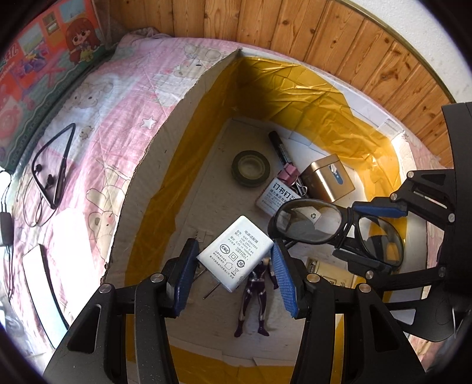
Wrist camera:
> The tape roll remains still. In the picture, must the white plug-in charger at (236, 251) travel down or up to get to it? Format: JSON
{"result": "up"}
> Is the 0.6 in opening of the gripper too small for the white plug-in charger? Format: JSON
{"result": true}
> Looking at the gripper camera image, is the tape roll narrower than 0.81 in? Format: JSON
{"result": false}
> Measured from the camera, is the white plug-in charger farther or closer than the tape roll? Format: JSON
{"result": "closer"}
